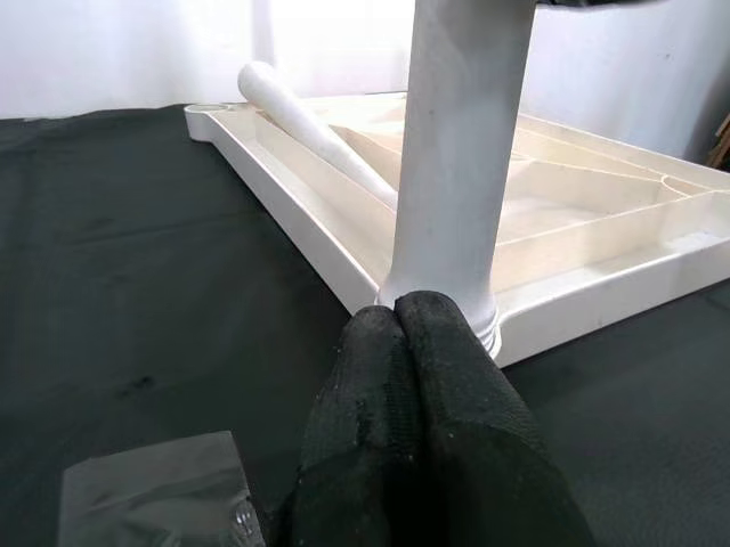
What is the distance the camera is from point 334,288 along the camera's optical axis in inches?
9.14

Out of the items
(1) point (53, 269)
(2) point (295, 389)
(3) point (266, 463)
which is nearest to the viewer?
(3) point (266, 463)

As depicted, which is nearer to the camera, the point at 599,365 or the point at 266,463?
the point at 266,463

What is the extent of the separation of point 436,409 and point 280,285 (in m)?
0.202

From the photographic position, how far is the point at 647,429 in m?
0.179

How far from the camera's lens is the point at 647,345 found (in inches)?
8.78

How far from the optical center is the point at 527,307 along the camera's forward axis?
7.38 inches

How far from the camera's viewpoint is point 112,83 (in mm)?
569

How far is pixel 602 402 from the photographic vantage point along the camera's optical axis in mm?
190

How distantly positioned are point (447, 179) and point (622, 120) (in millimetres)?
992

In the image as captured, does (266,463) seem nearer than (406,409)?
No

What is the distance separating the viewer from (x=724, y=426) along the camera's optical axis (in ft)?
0.595

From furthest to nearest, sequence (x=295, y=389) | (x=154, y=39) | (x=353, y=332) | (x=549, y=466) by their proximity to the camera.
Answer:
(x=154, y=39)
(x=295, y=389)
(x=353, y=332)
(x=549, y=466)

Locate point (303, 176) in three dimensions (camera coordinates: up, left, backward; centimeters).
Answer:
(7.7, 4.5, -35.2)

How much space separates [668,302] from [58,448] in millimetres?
297

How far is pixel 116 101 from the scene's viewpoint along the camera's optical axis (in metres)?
0.581

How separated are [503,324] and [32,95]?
2.019ft

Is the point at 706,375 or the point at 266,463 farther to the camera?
the point at 706,375

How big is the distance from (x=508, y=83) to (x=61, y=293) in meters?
0.243

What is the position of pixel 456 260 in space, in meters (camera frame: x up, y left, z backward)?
(0.005, -0.030, -0.147)

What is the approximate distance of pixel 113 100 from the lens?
57.9 centimetres

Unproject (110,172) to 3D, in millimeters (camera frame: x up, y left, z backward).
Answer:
(94, 226, -412)

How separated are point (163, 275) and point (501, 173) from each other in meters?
0.202
